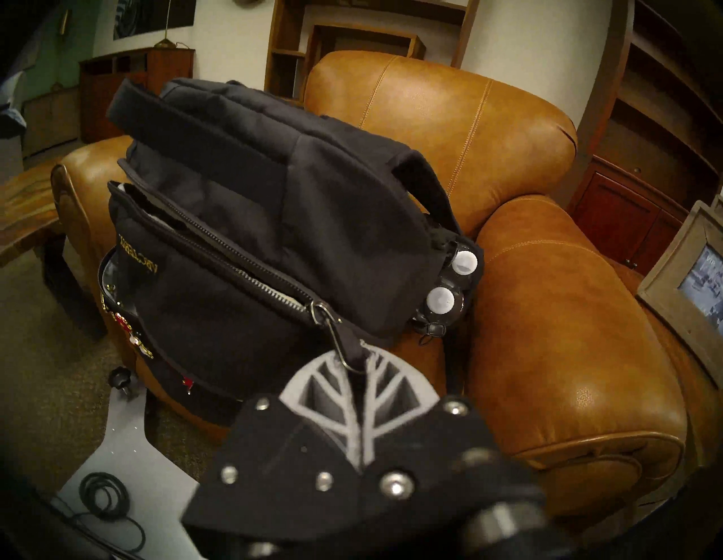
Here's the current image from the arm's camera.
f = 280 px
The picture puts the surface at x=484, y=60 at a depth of 1336 millimeters.
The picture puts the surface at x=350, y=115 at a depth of 737 millimeters.
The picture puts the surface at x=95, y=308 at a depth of 801 millimeters.
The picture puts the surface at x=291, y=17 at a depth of 1442 millimeters.
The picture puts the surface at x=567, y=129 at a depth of 638 millimeters.
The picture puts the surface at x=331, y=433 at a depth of 67 millimeters.
